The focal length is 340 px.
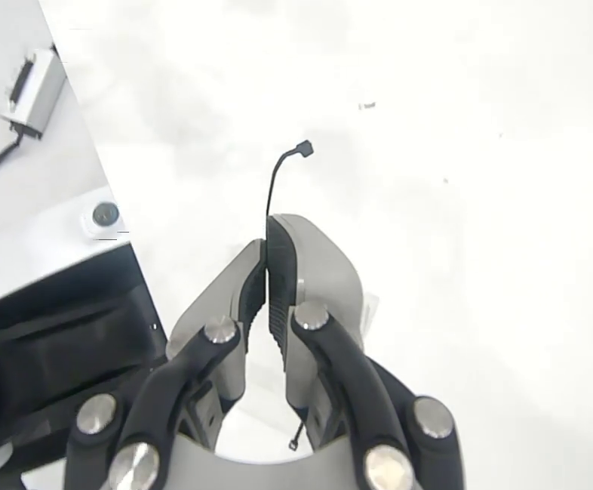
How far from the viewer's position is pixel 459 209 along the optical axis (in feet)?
0.790

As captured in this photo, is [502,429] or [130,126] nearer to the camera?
[502,429]

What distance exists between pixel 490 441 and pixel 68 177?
3.880 ft

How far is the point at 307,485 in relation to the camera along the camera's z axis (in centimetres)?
5.9

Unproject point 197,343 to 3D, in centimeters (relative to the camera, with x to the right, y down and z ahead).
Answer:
(-2.5, 2.4, 8.1)

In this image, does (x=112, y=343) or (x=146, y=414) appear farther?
(x=112, y=343)

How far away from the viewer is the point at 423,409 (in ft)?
0.247

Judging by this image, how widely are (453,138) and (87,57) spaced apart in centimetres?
30.8

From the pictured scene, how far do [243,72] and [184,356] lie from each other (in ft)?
0.813

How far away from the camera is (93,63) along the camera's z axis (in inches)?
10.67

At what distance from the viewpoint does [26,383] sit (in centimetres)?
51.1

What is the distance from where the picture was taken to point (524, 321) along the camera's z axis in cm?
23.2

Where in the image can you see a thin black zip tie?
(272,182)

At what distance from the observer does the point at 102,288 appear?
0.638 meters

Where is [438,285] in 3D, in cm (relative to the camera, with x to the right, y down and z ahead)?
(9.5, 2.7, 23.8)

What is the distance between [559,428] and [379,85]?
0.251 metres

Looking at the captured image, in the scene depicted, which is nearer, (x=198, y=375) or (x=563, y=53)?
(x=198, y=375)

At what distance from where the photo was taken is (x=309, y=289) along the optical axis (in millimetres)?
93
